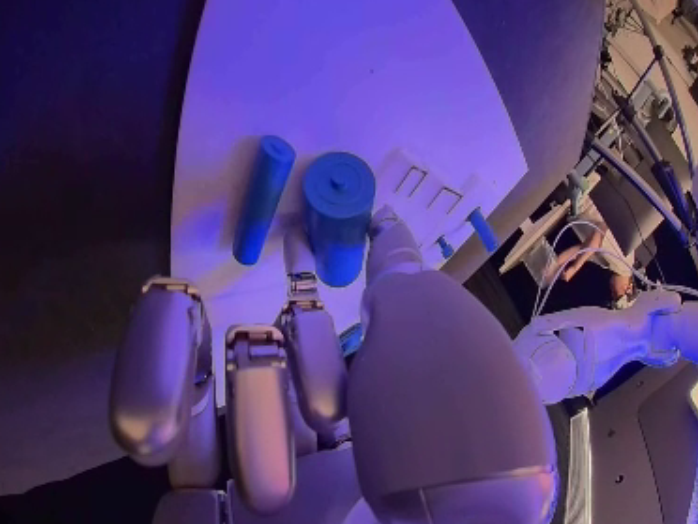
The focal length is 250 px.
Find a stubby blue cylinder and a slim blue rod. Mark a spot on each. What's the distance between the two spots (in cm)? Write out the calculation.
Stubby blue cylinder: pixel (338, 209), depth ≈ 10.4 cm
Slim blue rod: pixel (261, 196), depth ≈ 9.2 cm
Gap in the image plane ≈ 3.0 cm
Depth gap = 10.4 - 9.2 = 1.2 cm
Distance = sqrt(gap in the image plane^2 + depth gap^2) = sqrt(3.0^2 + 1.2^2) = 3.2 cm
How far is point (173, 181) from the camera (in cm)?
7.8
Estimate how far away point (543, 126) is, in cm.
22.3
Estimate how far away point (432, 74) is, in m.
0.10
